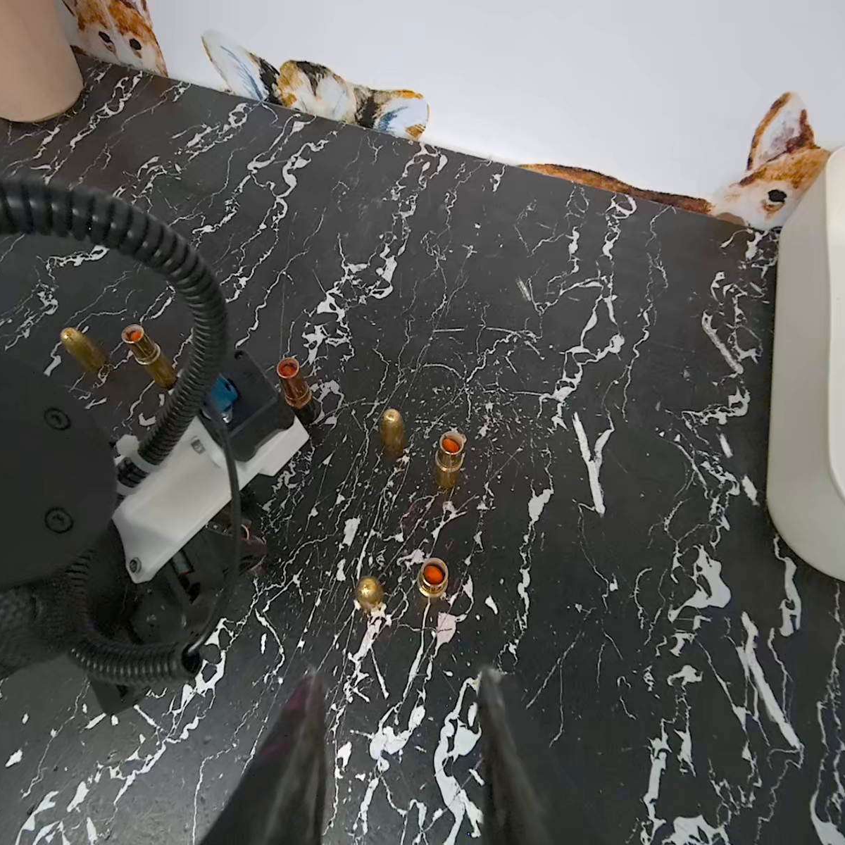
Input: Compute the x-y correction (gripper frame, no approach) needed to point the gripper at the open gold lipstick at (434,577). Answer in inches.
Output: right by 0.6 and down by 4.5
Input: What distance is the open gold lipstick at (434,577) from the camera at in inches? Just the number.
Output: 11.2
